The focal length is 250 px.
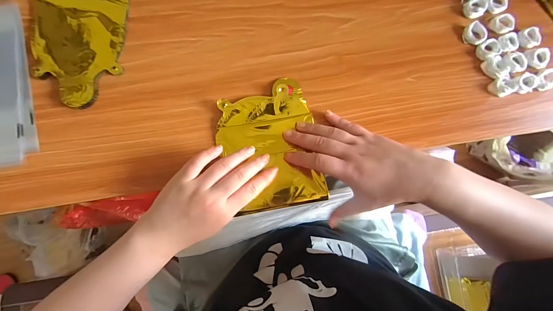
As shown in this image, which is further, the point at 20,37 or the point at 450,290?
the point at 450,290

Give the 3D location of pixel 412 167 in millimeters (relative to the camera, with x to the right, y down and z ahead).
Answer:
(152, 13, 281)

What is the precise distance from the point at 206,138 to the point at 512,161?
3.749 feet

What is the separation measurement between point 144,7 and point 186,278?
47.8cm

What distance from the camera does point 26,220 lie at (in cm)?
81.6

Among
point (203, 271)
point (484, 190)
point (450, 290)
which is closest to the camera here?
point (484, 190)

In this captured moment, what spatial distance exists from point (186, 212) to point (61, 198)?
16.6 cm

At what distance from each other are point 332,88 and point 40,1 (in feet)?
1.34

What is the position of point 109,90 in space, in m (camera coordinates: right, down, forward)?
(-0.216, -0.084, 0.325)

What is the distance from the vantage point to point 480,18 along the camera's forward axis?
370 millimetres

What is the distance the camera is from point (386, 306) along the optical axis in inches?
10.41

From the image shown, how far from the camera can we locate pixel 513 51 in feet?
1.19

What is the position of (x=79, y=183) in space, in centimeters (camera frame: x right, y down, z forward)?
(-24.3, 3.4, 30.8)

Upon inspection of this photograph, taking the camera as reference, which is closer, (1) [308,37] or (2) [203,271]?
(1) [308,37]

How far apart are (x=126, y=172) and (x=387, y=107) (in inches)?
13.94

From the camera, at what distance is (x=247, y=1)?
0.36 m

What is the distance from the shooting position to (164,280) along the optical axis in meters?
0.54

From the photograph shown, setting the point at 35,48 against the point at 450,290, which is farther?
the point at 450,290

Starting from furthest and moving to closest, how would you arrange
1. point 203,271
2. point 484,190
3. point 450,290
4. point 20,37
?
1. point 450,290
2. point 203,271
3. point 20,37
4. point 484,190

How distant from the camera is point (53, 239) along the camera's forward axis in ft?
2.94

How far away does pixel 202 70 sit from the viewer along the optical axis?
0.34 meters

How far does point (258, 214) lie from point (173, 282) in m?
0.24

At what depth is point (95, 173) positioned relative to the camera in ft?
1.02
